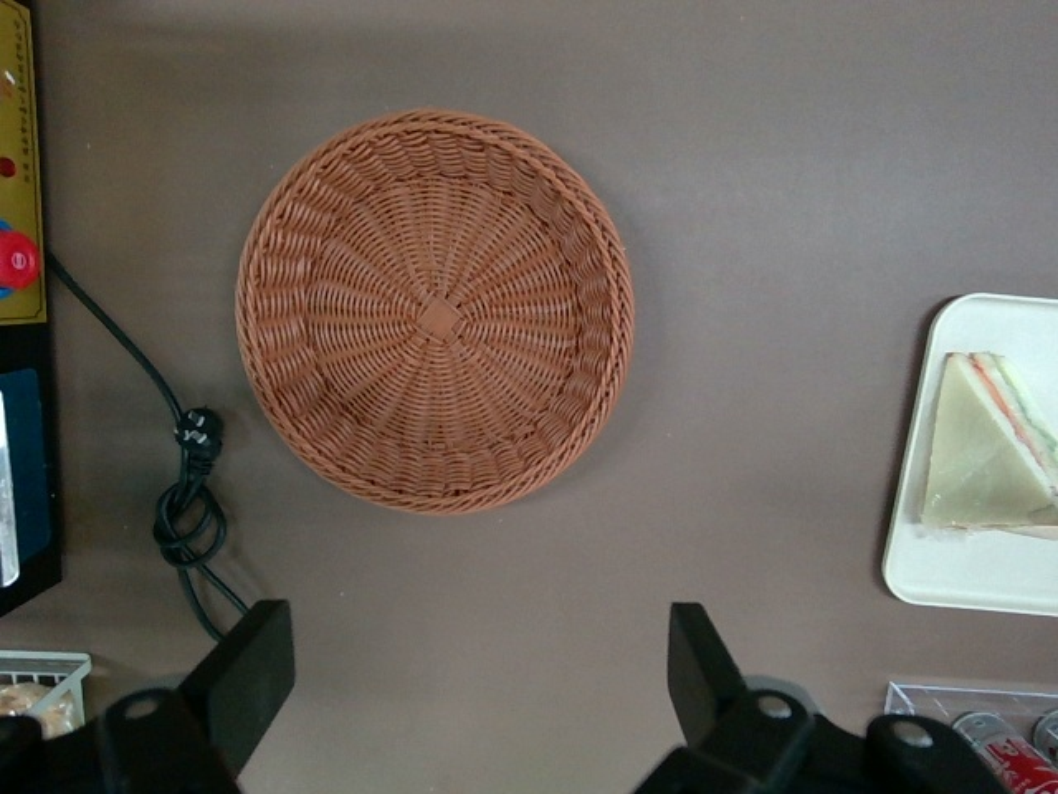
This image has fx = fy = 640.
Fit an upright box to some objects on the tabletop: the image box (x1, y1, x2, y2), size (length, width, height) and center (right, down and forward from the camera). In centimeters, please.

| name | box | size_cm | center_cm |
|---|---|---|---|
| round wicker basket | [236, 111, 633, 513] | [28.2, 28.0, 5.7] | [-6.9, -5.9, 49.4] |

